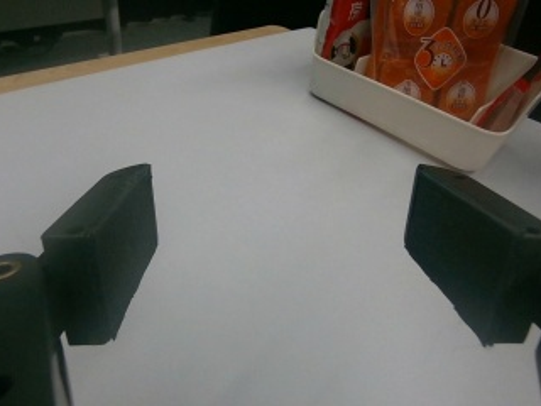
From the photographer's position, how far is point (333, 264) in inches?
10.16

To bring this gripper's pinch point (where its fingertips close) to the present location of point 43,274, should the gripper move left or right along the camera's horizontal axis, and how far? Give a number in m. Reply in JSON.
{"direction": "left", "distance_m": 0.044}

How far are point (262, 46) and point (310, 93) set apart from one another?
157 millimetres

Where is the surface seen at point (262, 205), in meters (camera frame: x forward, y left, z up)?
(0.291, 0.006, -0.002)

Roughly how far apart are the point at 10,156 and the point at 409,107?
1.177 ft

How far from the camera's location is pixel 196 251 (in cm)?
24.5

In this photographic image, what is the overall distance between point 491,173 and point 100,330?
41.3 cm

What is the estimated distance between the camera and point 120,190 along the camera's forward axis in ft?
0.286

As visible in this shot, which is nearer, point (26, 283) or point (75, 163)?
point (26, 283)

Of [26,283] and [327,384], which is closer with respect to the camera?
[26,283]

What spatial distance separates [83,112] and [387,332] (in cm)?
32.3

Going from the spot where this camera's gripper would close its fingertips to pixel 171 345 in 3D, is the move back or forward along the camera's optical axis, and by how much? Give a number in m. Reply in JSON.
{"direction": "forward", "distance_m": 0.087}

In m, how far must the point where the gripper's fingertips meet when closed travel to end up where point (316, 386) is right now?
0.135

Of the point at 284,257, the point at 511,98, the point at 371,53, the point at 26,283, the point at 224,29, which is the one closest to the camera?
the point at 26,283

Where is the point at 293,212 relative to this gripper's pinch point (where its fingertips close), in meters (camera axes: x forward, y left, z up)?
(0.183, -0.017, -0.012)

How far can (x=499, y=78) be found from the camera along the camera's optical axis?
1.375ft

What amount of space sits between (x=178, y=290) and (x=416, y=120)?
0.935ft

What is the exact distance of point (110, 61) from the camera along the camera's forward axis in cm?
46.0

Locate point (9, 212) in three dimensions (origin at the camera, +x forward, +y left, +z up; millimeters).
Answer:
(241, 177, -6)

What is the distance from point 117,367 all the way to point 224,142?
21.8 cm

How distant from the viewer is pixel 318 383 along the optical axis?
19.5cm

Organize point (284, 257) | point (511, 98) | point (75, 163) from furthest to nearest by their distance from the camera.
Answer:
1. point (511, 98)
2. point (75, 163)
3. point (284, 257)

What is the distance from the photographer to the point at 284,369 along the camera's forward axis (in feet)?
0.646

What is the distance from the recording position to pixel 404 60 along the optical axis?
386 millimetres

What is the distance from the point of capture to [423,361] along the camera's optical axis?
0.215 metres

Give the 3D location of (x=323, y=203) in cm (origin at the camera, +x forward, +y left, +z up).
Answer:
(30.5, -4.4, -0.1)
